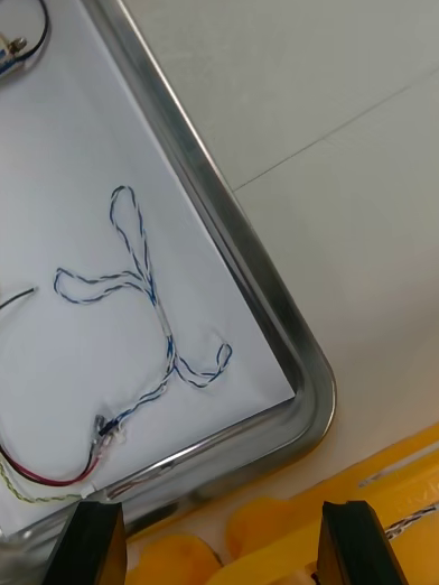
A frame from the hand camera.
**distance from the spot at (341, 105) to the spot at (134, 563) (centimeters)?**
~30.3 centimeters

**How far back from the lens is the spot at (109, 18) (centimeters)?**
~25.5 centimeters

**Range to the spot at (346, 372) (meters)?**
~0.257 meters

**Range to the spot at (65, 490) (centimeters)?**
~27.7 centimeters

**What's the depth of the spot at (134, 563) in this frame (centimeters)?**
~27.5 centimeters

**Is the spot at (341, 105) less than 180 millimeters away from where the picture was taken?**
no

